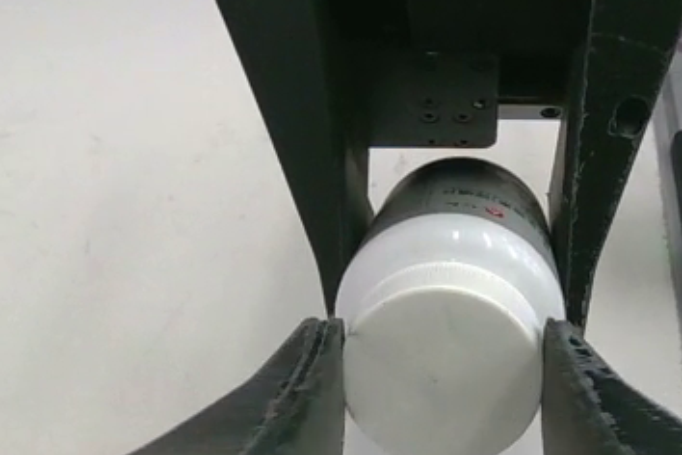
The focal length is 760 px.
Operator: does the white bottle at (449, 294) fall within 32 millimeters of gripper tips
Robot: Yep
